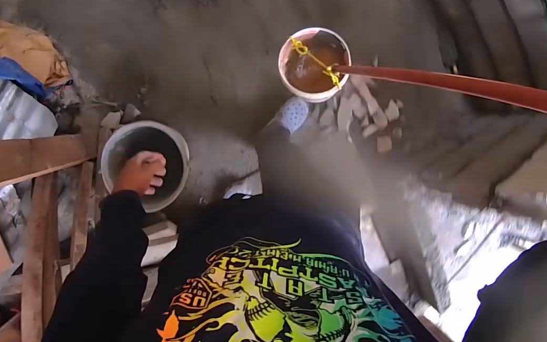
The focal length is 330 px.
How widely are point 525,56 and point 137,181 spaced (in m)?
1.50

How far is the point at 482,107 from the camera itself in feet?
4.60

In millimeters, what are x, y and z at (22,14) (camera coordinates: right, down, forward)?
(-1293, -797, 1150)

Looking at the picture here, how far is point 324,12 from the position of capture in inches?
53.31

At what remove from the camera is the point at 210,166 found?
1371 mm

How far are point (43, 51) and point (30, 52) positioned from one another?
0.224 feet

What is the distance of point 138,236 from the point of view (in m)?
0.49

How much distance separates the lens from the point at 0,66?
808 mm

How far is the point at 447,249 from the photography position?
1.61m

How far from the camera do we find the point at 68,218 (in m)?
1.19

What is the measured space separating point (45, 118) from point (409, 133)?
1.56m

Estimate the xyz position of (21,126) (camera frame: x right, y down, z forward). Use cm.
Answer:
(-92.3, -15.8, 92.2)

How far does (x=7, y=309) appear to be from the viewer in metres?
1.17

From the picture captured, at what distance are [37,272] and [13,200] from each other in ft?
1.02

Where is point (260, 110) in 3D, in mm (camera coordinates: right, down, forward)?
(-58, -263, 1393)

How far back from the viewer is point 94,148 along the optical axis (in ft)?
3.85
